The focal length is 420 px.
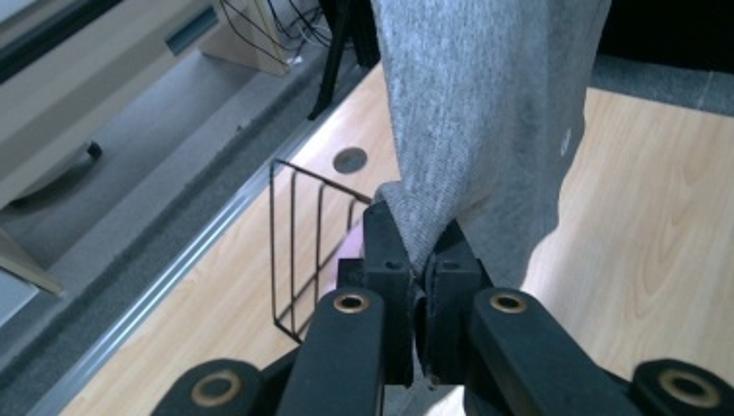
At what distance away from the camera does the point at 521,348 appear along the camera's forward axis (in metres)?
0.061

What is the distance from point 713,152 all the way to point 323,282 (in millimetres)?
469

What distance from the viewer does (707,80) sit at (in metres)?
1.295

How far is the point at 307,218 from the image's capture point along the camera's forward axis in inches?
21.43

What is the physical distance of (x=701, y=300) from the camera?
39.3 centimetres

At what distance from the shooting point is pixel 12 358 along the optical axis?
1.212m

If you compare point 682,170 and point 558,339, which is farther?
point 682,170

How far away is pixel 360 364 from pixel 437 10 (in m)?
0.068

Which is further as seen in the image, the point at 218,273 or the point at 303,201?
the point at 303,201

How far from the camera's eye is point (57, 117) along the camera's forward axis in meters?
1.163

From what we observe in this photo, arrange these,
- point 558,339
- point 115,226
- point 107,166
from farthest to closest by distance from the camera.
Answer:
1. point 107,166
2. point 115,226
3. point 558,339

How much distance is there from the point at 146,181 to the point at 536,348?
5.626 feet

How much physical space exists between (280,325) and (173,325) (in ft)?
0.452

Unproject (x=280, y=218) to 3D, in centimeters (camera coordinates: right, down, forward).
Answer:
(-11.4, 1.4, 55.4)

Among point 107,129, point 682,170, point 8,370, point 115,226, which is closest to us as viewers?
point 682,170

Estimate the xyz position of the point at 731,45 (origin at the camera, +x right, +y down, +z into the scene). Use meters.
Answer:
(1.022, -0.455, 1.192)

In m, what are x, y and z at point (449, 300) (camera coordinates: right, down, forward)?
(0.016, 0.018, 0.082)

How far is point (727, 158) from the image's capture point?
475 millimetres

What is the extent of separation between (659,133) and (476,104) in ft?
1.777

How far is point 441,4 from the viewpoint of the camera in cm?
8.4

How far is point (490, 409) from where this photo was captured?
7.1 centimetres

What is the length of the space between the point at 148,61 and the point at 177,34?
13.4 cm

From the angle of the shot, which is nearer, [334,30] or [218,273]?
[218,273]
